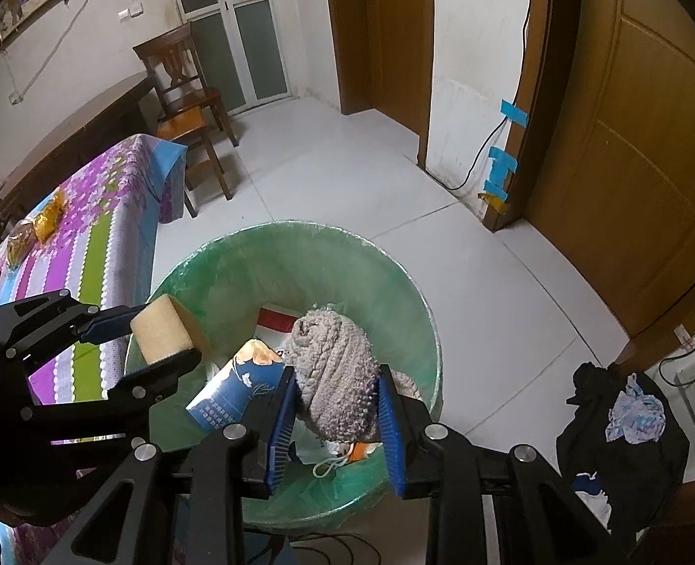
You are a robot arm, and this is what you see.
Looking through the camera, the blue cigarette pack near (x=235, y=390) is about 25.7 cm away.
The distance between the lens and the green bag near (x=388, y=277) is 23.7 cm.
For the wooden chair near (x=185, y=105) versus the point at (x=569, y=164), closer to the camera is the point at (x=569, y=164).
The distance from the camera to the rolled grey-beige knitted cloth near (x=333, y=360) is 10.9 cm.
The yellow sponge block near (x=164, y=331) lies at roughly 14.8 cm from the camera.
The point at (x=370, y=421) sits 10.7 cm from the camera.
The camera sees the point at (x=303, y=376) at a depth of 10.8 cm.
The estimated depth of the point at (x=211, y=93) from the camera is 158.9 cm.
